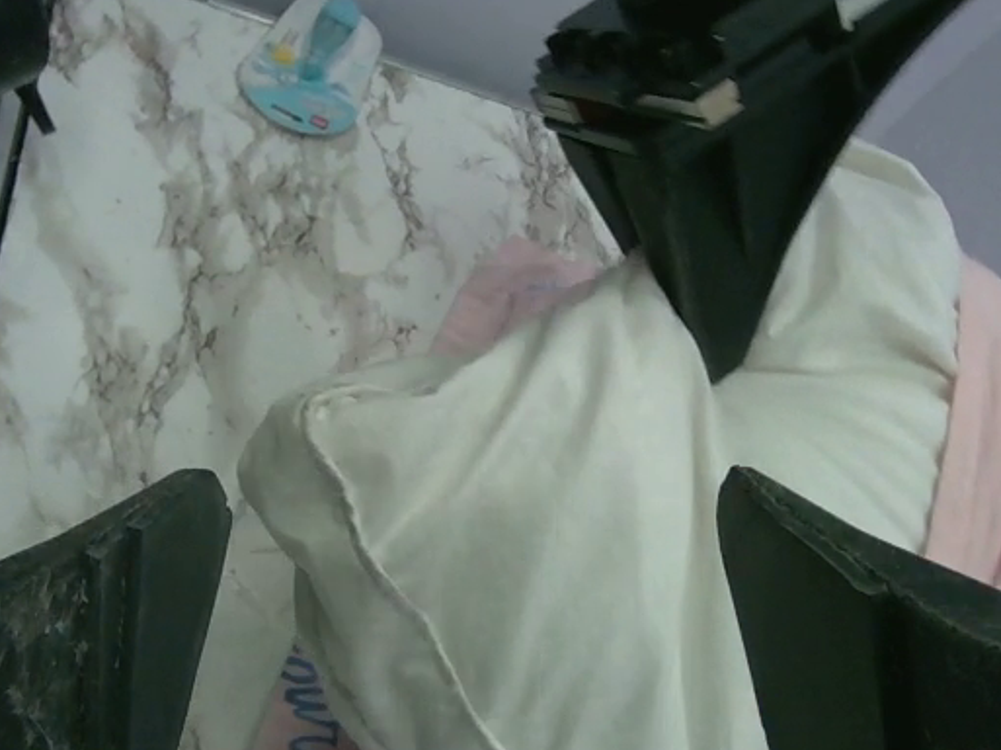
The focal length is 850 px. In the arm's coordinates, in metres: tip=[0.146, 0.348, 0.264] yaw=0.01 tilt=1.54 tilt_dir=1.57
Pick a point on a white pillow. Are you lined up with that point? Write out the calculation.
White pillow: at (479, 491)
Going straight down, the gripper lands at: (362, 588)
Offset right in the picture ≈ 0.018 m
Offset up in the picture ≈ 0.019 m
Picture right, in the arm's axes = (cos(yaw), sin(yaw)) = (cos(0.01), sin(0.01)) = (1.000, 0.010)
Picture up, in the arm's axes = (-sin(yaw), cos(yaw)) = (-0.010, 1.000)
Move = offset right * picture right + offset up * picture up = 0.018 * (1.000, 0.010) + 0.019 * (-0.010, 1.000) = (0.018, 0.019) m
Target = tip + move = (0.146, 0.348) + (0.018, 0.019) = (0.164, 0.367) m
Length of the move = sqrt(0.018^2 + 0.019^2) = 0.026 m
Lined up (within 0.02 m)? 0.026 >= 0.02, so no
